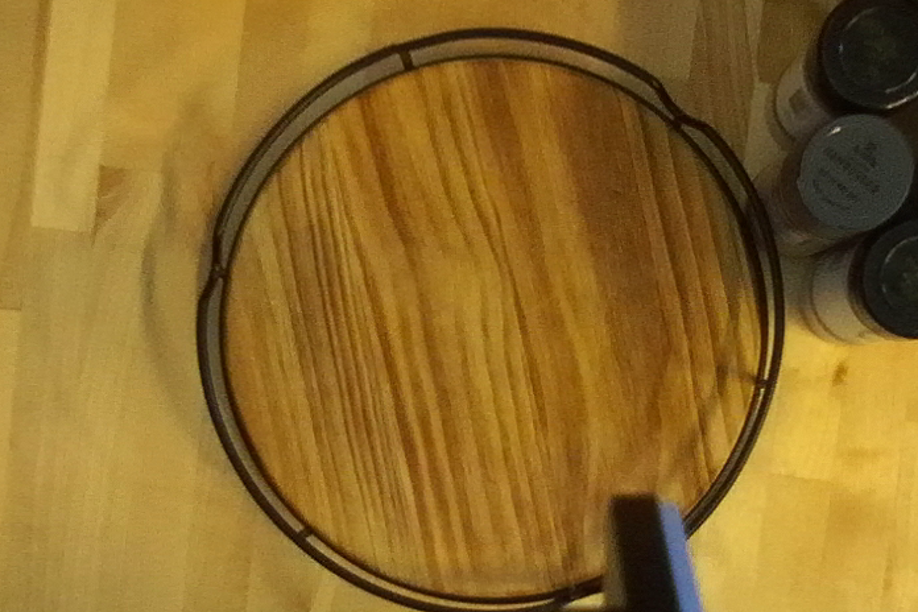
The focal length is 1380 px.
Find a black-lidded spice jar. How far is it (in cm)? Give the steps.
Position in the image: (897, 280)
Opposite edges: (886, 227), (895, 338)
Size in pixels = √((895 − 886)² + (338 − 227)²) = 111 px
Actual size ≈ 4.0 cm
Depth = focal length × actual size / size in pixels = 1380 × 4.0 / 111 = 49.7 cm
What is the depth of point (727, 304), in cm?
58.4
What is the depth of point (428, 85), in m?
0.58
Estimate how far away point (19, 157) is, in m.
0.61
